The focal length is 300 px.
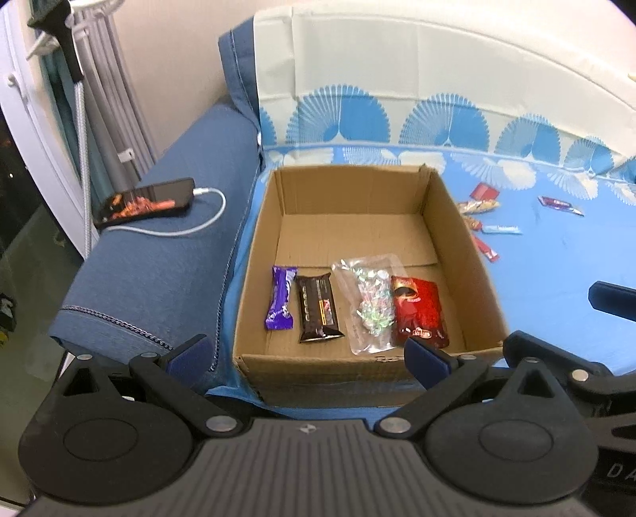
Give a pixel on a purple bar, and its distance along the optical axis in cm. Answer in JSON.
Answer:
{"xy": [281, 298], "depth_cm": 38.5}

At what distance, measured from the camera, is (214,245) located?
0.41m

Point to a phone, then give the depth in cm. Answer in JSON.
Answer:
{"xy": [145, 202], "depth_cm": 37.3}

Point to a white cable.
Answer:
[223, 200]

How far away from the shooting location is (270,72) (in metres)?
0.60

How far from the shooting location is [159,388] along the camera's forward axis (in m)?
0.07

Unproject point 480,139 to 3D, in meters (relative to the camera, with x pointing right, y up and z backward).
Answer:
(0.474, 0.352, -0.672)

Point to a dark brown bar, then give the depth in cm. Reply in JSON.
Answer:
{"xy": [319, 309], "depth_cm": 38.6}

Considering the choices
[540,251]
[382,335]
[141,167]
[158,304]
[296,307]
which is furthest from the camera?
[141,167]

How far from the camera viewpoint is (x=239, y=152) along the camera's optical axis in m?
0.56

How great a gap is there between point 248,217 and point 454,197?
0.45 metres

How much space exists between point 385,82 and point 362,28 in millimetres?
156

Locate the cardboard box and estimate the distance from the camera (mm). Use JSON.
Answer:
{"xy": [358, 223], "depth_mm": 521}

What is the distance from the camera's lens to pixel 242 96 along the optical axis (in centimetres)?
63.6

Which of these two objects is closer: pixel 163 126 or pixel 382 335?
pixel 382 335

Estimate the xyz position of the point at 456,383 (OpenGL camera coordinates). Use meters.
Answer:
(0.044, -0.035, -0.076)

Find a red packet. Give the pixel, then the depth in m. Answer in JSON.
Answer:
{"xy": [418, 312], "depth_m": 0.371}

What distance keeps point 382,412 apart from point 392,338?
95 millimetres

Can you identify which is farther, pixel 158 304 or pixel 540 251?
pixel 540 251

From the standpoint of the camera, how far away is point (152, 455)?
44mm

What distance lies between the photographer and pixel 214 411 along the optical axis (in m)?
0.06

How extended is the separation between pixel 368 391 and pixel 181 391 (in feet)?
0.87

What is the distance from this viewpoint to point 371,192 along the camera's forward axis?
50.1 cm
